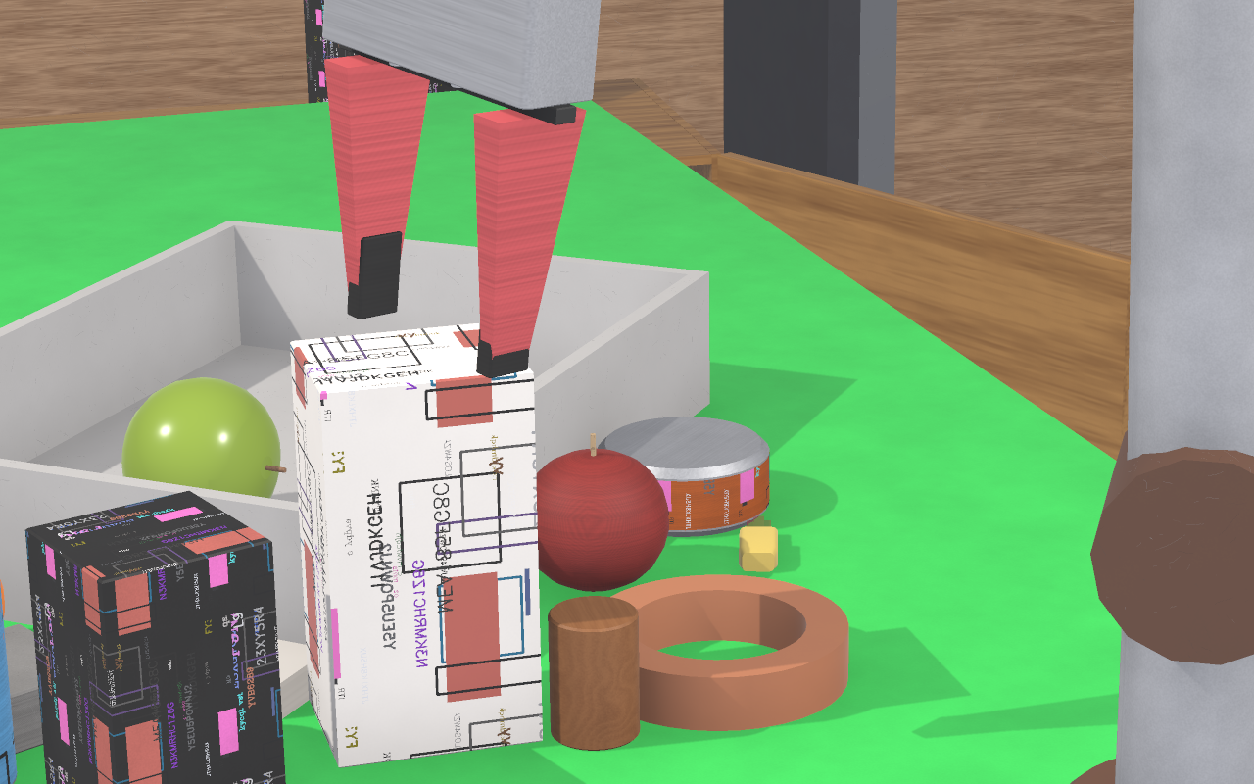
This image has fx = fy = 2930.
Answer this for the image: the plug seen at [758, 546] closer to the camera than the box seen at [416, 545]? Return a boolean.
False
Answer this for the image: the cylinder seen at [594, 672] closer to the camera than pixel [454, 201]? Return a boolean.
True
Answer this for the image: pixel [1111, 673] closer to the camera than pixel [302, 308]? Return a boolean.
True
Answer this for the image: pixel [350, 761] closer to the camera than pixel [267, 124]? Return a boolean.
True
